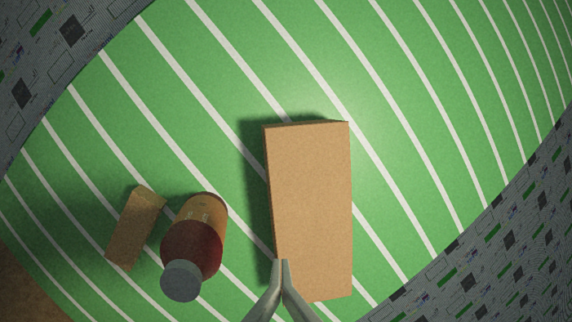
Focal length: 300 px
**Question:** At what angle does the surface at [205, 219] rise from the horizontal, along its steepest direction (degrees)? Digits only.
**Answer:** 90

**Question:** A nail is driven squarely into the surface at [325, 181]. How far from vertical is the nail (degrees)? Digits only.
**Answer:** 0

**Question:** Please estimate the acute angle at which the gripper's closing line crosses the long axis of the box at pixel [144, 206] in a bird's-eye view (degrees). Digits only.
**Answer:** 56

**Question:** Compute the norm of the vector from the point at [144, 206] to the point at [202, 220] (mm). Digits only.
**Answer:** 93

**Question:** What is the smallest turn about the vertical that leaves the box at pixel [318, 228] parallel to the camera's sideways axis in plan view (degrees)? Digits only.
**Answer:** 85

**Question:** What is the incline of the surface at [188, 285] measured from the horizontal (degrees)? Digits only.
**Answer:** 0

